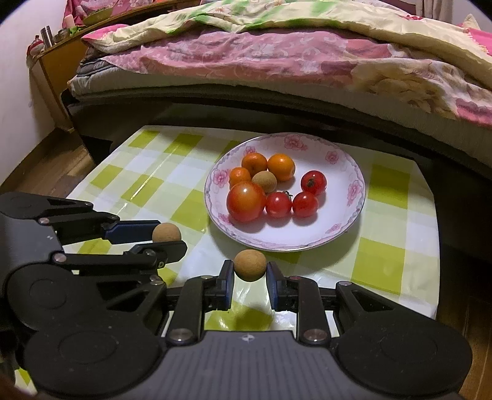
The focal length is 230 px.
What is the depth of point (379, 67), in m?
0.187
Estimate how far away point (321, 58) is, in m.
0.225
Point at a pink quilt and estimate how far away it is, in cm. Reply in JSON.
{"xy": [347, 60], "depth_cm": 20.3}
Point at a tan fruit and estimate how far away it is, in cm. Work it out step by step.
Location: (250, 263)
Endpoints: (250, 249), (250, 281)
Size in the image = 281 - 249 = 32 px
True size ~ 2.1 cm
Depth = focal length * true size / size in the image = 230 * 2.1 / 32 = 15.1 cm
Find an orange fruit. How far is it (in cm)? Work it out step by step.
Location: (280, 164)
Endpoints: (272, 155), (291, 177)
Size in the image = sqrt((291 - 272)**2 + (177 - 155)**2) = 29 px
True size ~ 3.6 cm
Depth = focal length * true size / size in the image = 230 * 3.6 / 29 = 28.6 cm
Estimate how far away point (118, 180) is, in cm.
36.0
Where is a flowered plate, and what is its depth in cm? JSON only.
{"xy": [342, 202], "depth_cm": 24.8}
